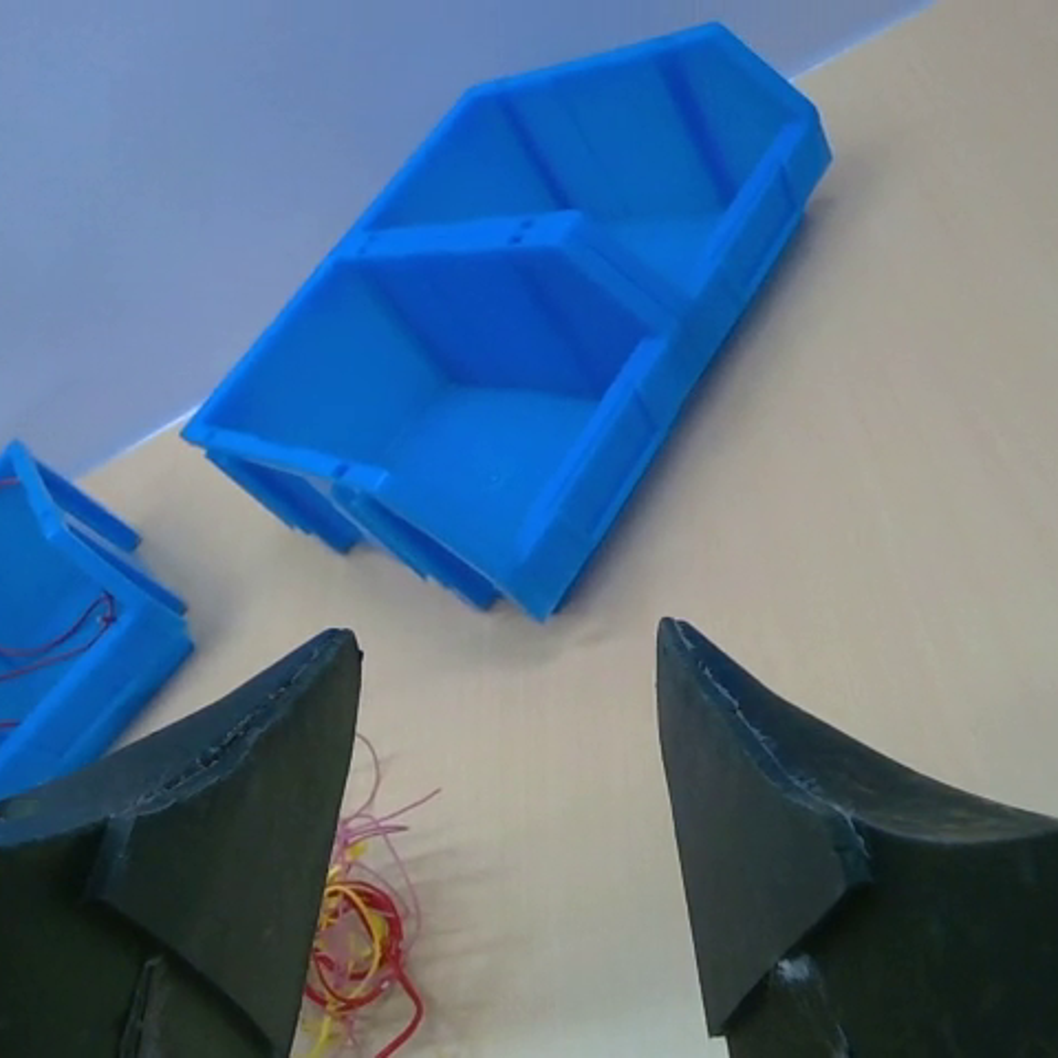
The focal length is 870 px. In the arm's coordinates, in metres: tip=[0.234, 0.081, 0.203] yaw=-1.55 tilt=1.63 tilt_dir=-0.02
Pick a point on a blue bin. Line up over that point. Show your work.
Blue bin: pixel (466, 391)
Where the gripper would land: (849, 962)
Offset right in the picture: about -0.151 m
Offset up in the picture: about 0.371 m
Picture right, in the arm's axes = (cos(yaw), sin(yaw)) = (cos(-1.55), sin(-1.55)) = (0.021, -1.000)
Picture up, in the arm's axes = (-sin(yaw), cos(yaw)) = (1.000, 0.021)
Move = offset right * picture right + offset up * picture up = -0.151 * (0.021, -1.000) + 0.371 * (1.000, 0.021) = (0.368, 0.159) m
New position = tip + move = (0.234, 0.081) + (0.368, 0.159) = (0.602, 0.240) m
Distance to move = sqrt(0.368^2 + 0.159^2) = 0.401 m
Already lined up (within 0.02 m)? 0.401 >= 0.02, so no
